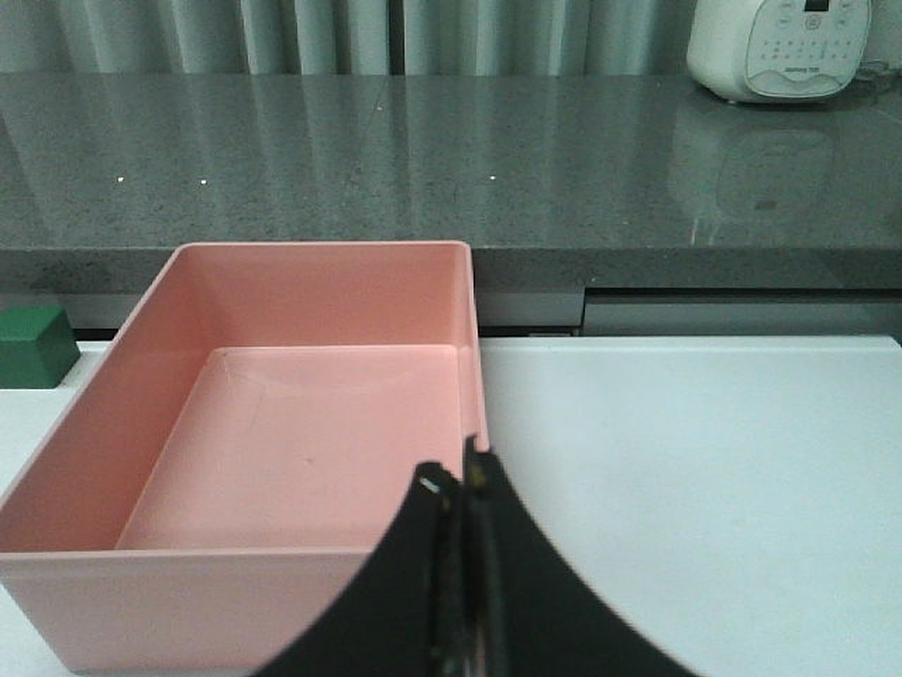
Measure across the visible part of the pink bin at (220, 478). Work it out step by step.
Real size ≈ 36.7 cm
Edge pixels: (43, 637), (437, 243)
Size in the image = √((437 - 43)² + (637 - 243)²) = 557 px
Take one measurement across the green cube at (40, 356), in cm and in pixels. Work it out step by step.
Real size ≈ 6.7 cm
Edge pixels: (40, 308), (40, 388)
Size in the image = 388 - 308 = 80 px
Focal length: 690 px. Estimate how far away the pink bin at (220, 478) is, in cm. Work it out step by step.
Depth = focal length × real size / size in the image = 690 × 36.7 / 557 = 45.5 cm
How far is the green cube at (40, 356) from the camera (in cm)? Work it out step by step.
Depth = focal length × real size / size in the image = 690 × 6.7 / 80 = 57.8 cm
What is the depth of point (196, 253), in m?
0.57
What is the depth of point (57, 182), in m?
0.70
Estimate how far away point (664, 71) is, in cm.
112.3
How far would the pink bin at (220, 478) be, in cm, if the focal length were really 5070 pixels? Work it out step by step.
Depth = focal length × real size / size in the image = 5070 × 36.7 / 557 = 334.1 cm
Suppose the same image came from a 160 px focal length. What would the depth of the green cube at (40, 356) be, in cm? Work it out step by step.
Depth = focal length × real size / size in the image = 160 × 6.7 / 80 = 13.4 cm
